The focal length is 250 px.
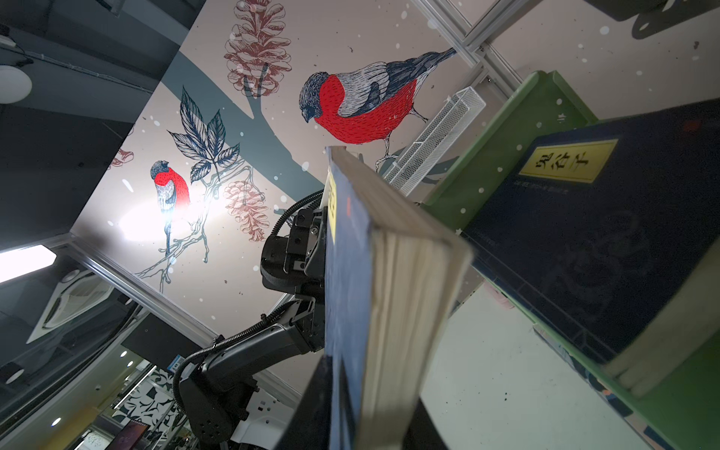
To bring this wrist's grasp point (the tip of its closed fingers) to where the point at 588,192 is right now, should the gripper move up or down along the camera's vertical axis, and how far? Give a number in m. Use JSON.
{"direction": "up", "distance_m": 0.069}

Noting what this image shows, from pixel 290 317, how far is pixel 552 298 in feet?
1.061

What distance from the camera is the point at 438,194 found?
291 millimetres

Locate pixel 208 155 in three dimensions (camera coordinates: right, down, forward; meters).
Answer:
(-0.397, -0.161, 0.667)

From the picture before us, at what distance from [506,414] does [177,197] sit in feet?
2.849

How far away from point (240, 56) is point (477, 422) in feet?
2.919

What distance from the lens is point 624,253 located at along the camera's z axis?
0.445 feet

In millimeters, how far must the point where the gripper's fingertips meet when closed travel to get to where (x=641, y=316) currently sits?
135

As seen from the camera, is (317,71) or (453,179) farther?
(317,71)

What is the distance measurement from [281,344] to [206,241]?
1.589ft

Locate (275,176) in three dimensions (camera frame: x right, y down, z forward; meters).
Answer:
(-0.223, -0.111, 0.681)

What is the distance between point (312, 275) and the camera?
0.834 ft

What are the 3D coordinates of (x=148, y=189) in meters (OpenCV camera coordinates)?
(-0.567, -0.080, 0.682)

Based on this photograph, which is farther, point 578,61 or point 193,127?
point 193,127

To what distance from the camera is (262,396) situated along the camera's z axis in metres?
0.454

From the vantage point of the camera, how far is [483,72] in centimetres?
59.6

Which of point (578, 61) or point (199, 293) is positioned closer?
point (578, 61)

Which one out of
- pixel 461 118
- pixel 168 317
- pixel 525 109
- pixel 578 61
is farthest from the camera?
pixel 168 317

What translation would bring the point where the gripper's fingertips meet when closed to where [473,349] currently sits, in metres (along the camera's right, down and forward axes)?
(0.256, 0.215, 0.467)

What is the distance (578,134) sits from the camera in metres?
0.208

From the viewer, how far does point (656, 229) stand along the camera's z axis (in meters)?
0.126

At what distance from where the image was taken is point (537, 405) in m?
0.401

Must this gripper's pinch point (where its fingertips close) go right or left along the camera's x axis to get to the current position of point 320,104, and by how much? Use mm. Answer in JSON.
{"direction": "left", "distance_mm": 95}

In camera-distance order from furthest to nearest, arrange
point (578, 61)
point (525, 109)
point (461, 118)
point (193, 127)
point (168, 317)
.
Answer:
point (168, 317)
point (193, 127)
point (461, 118)
point (578, 61)
point (525, 109)

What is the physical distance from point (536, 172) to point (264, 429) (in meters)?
0.524

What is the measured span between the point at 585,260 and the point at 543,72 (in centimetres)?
21.4

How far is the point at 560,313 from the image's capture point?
0.499 ft
